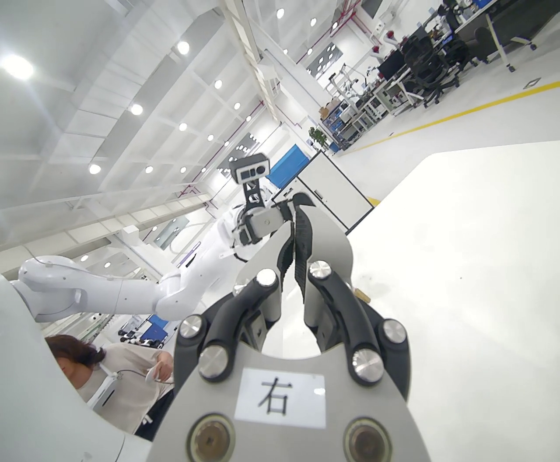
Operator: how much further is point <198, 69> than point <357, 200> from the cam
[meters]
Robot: Seen from the camera, point <198, 69> lies further off than point <357, 200> by about 2.3 m.
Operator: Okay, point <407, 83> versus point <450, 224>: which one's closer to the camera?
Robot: Of point <407, 83> and point <450, 224>, the lower depth value goes to point <450, 224>.
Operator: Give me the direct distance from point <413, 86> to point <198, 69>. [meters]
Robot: The real-world distance between point <413, 86> and point <198, 69> is approximately 4.5 m.
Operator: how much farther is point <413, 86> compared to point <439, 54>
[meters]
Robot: The difference in camera distance, point <413, 86> minus point <439, 54>, is 0.6 m.
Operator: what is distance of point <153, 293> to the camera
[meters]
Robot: The camera's distance to point <153, 293> comes out to 0.5 m.
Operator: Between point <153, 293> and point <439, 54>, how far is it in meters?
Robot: The segment joining point <439, 54> and point <153, 293> has a length of 5.2 m.
